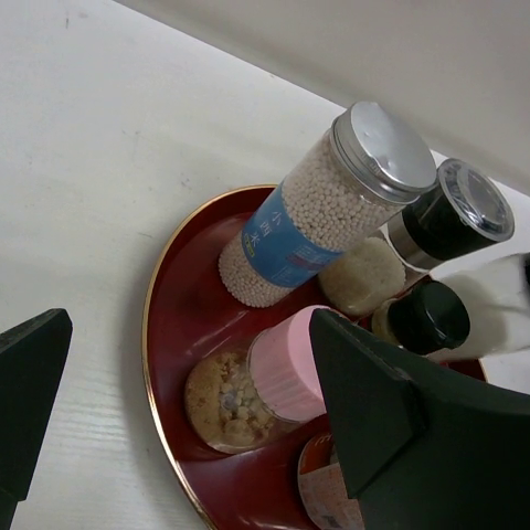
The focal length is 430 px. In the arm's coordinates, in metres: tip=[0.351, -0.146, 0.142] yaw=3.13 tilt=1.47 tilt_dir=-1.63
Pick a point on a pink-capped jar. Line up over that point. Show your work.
Pink-capped jar: pixel (282, 370)
Where the gripper would land: (97, 409)
Gap right in the picture ≈ 0.056 m
Gap up in the picture ≈ -0.002 m
Picture right, in the arm's axes = (cos(yaw), sin(yaw)) = (cos(3.13), sin(3.13)) = (-1.000, 0.012)
Picture up, in the arm's axes = (-sin(yaw), cos(yaw)) = (-0.012, -1.000)
Move = gap right * picture right + gap up * picture up = 0.056 * (-1.000, 0.012) + (-0.002) * (-0.012, -1.000) = (-0.056, 0.003) m
Goal = tip + move = (0.351, -0.146) + (-0.056, 0.003) = (0.295, -0.143) m
Distance to move = sqrt((-0.056)^2 + 0.003^2) = 0.056 m
Lined up before moving (within 0.02 m)? 0.056 >= 0.02, so no
